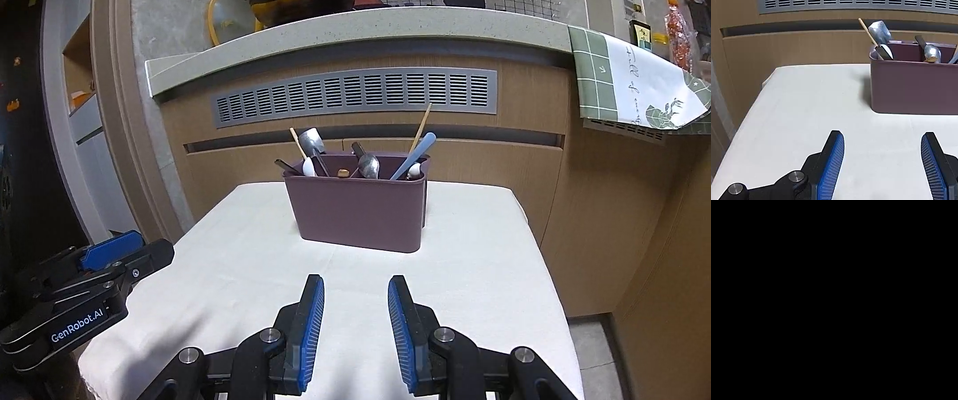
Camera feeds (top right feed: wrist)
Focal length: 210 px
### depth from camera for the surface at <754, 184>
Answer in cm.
about 26.4 cm

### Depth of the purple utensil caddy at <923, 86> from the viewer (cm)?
about 31.7 cm

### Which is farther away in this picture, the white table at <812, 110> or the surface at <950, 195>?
the white table at <812, 110>

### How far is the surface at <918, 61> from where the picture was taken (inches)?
about 14.3 in

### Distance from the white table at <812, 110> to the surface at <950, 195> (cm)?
about 33.7 cm

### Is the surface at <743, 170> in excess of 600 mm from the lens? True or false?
false

